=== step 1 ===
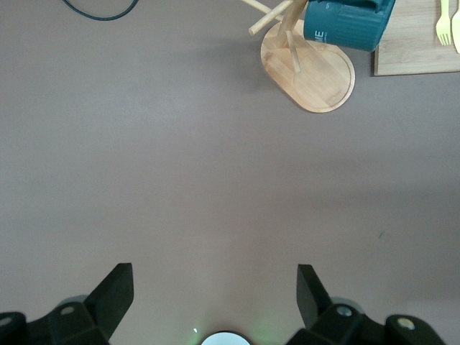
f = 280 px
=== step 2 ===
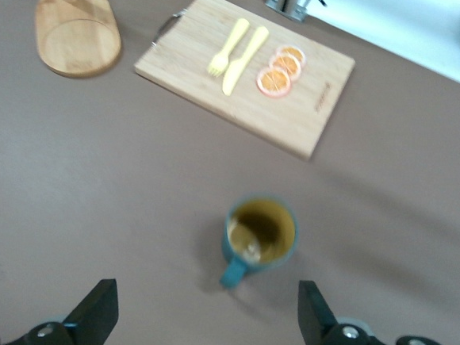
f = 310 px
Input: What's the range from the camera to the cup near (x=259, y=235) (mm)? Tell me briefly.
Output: Around 429 millimetres.
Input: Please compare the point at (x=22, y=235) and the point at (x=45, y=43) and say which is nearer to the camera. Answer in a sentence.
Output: It's the point at (x=22, y=235).
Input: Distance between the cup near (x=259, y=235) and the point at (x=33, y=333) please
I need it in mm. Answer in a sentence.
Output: My estimate is 347 millimetres.
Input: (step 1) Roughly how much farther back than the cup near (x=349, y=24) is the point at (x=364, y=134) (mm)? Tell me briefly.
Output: Roughly 261 millimetres.
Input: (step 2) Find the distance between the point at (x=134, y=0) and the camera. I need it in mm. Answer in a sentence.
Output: The depth is 611 millimetres.
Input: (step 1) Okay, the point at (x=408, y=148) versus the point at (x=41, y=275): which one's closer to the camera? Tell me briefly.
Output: Looks like the point at (x=408, y=148).
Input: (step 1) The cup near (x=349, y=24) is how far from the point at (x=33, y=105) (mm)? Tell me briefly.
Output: Roughly 674 millimetres in a straight line.
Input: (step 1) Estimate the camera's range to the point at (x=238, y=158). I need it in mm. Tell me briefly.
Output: Depth: 637 millimetres.
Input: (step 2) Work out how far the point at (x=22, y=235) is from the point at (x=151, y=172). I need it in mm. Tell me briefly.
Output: approx 190 millimetres
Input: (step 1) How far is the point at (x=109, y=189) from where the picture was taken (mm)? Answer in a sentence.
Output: It's roughly 666 millimetres from the lens.
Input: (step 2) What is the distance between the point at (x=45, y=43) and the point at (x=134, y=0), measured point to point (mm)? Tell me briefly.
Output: Roughly 193 millimetres in a straight line.
